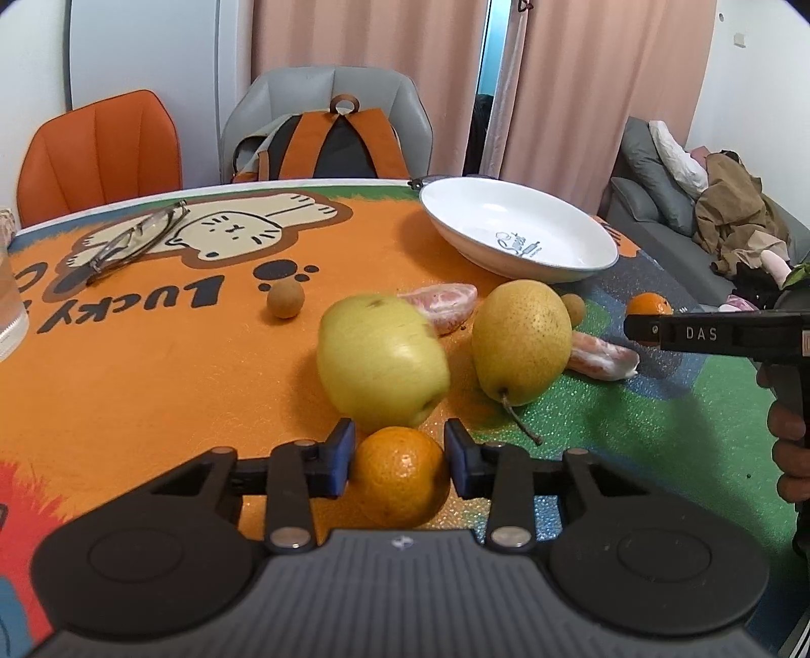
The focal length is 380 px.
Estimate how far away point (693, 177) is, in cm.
139.5
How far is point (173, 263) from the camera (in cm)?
29.0
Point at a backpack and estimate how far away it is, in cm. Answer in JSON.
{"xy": [330, 142], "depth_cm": 66.9}
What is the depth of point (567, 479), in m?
0.09
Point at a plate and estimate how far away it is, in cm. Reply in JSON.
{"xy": [516, 232], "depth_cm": 38.7}
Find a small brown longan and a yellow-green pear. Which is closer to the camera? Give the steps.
Small brown longan: pixel (285, 298), depth: about 23.9 cm
Yellow-green pear: pixel (383, 371), depth: about 15.2 cm
Compare the depths: 15.2 < 23.9
Closer: yellow-green pear
